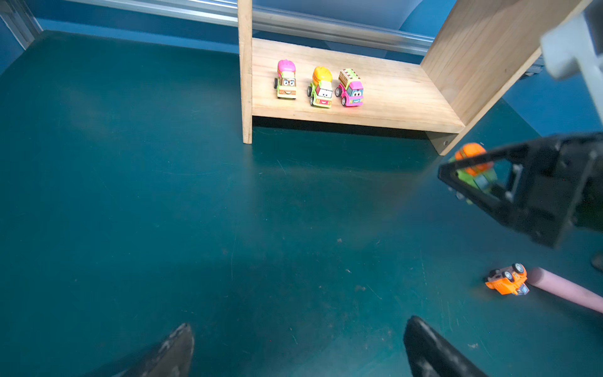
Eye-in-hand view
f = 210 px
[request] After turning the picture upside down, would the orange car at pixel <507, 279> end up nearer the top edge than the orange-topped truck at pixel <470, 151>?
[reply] Yes.
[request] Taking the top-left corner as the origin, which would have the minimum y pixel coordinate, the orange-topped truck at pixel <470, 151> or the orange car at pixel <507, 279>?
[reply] The orange-topped truck.
